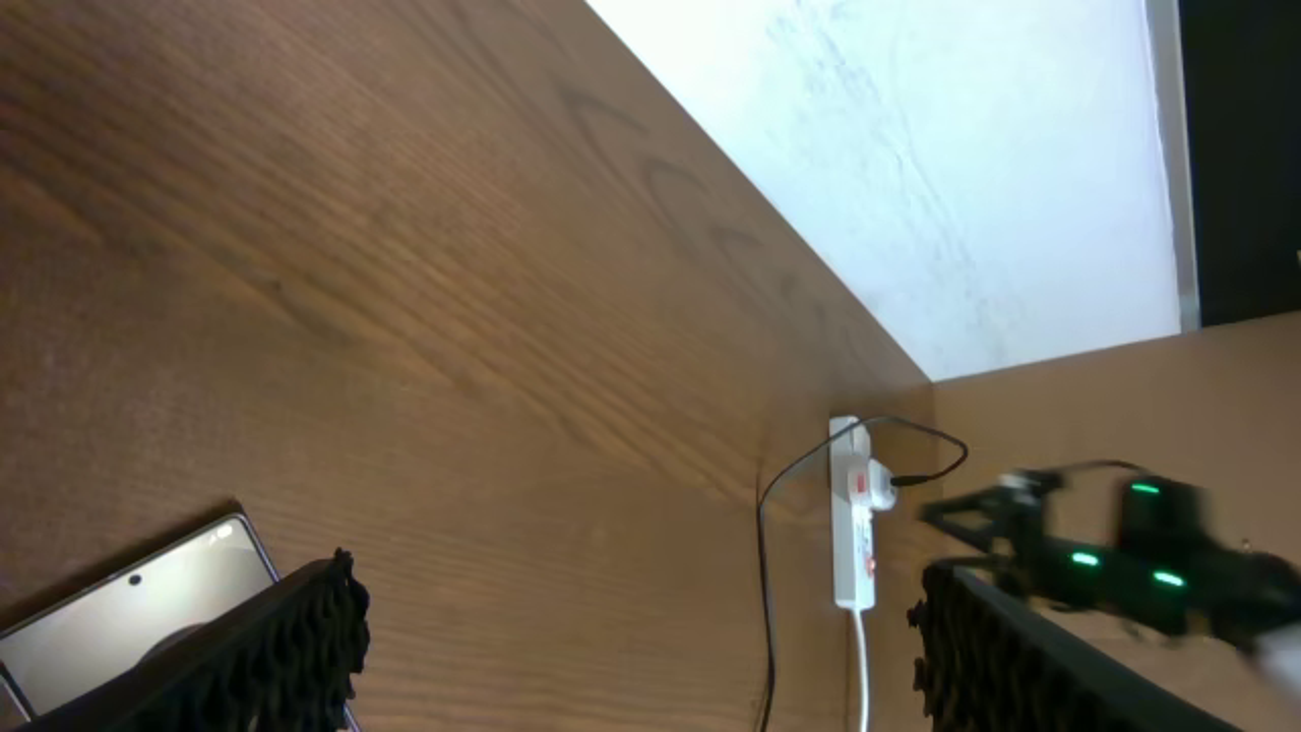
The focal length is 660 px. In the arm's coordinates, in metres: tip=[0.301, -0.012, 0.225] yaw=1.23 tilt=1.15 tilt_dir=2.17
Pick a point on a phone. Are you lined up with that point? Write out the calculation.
Phone: pixel (133, 613)
Spot straight below the gripper: (119, 608)
Offset right in the image ≈ 0.005 m
Offset up in the image ≈ -0.001 m
Image right, in the arm's axes = (cos(yaw), sin(yaw)) = (cos(1.23), sin(1.23)) = (0.334, 0.942)
Image up, in the arm's axes = (-sin(yaw), cos(yaw)) = (-0.942, 0.334)
Move = offset right * image right + offset up * image up = 0.005 * (0.334, 0.942) + (-0.001) * (-0.942, 0.334) = (0.003, 0.004) m
New position = tip + move = (0.301, -0.012) + (0.003, 0.004) = (0.304, -0.008) m
Length of the move = sqrt(0.003^2 + 0.004^2) = 0.005 m
Lined up (within 0.02 m)? 0.005 < 0.02, so yes
